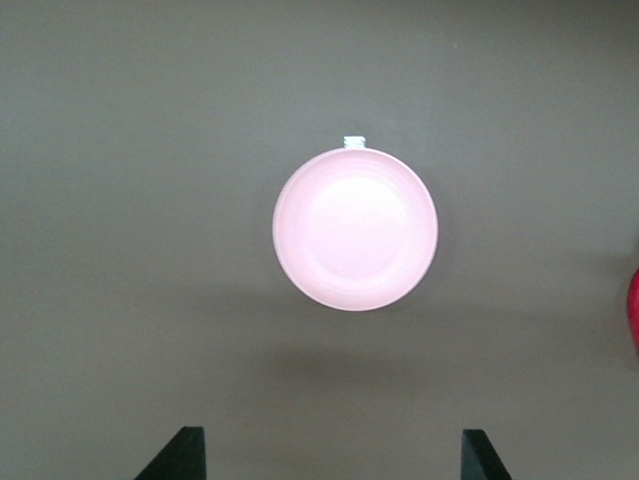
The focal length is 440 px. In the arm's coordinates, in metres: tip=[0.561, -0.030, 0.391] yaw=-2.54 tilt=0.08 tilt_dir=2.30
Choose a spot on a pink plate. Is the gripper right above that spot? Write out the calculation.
Pink plate: at (354, 213)
Spot straight below the gripper: (350, 270)
Offset right in the picture ≈ 0.007 m
Offset up in the picture ≈ 0.072 m
Picture right, in the arm's axes = (cos(yaw), sin(yaw)) = (cos(-2.54), sin(-2.54)) = (-0.824, -0.566)
Picture up, in the arm's axes = (-sin(yaw), cos(yaw)) = (0.566, -0.824)
Move = offset right × picture right + offset up × picture up = 0.007 × (-0.824, -0.566) + 0.072 × (0.566, -0.824) = (0.035, -0.063) m
Goal = tip + move = (0.561, -0.030) + (0.035, -0.063) = (0.596, -0.093) m
Length of the move = √(0.035² + (-0.063)²) = 0.072 m
Lined up (within 0.02 m)? 0.072 ≥ 0.02, so no
